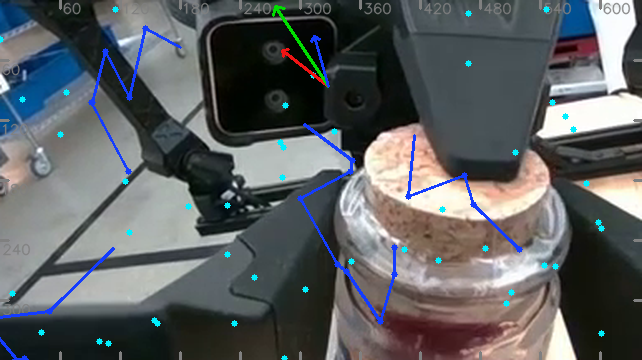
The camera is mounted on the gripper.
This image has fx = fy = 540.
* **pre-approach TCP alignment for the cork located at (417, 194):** Left by 0.3 in / up by 0.6 in
